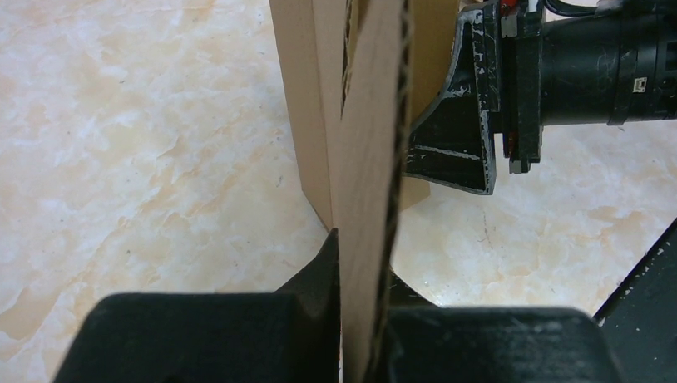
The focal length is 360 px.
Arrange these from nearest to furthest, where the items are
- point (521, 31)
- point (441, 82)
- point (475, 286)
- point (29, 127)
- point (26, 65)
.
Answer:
point (521, 31)
point (441, 82)
point (475, 286)
point (29, 127)
point (26, 65)

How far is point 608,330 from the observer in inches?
10.10

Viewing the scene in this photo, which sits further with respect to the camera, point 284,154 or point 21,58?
point 21,58

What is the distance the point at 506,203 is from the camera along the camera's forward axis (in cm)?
29.9

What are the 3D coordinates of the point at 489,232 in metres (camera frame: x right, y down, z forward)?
(0.122, 0.033, 0.287)

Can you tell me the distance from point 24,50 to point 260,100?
0.226 metres

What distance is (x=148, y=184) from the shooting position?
0.285 meters

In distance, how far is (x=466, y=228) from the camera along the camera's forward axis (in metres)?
0.287

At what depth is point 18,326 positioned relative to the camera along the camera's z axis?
23.5 centimetres

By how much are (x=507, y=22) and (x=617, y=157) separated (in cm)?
25.5

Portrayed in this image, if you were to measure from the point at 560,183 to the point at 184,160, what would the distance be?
1.064ft

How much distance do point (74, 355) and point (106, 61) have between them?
1.273 ft

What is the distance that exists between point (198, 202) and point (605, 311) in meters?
0.321

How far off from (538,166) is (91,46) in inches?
17.07

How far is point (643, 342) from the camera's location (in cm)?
25.3

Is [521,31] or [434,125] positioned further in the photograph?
[434,125]

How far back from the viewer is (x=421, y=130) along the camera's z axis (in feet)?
0.715

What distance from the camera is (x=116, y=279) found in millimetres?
251

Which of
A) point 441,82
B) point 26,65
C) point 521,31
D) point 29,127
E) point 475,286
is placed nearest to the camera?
point 521,31

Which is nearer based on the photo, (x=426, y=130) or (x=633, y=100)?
(x=633, y=100)

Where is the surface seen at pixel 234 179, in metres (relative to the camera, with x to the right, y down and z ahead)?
(-0.084, -0.010, 0.292)

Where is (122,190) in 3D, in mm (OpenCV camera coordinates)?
(-167, -1, 281)

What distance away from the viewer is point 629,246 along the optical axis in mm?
289
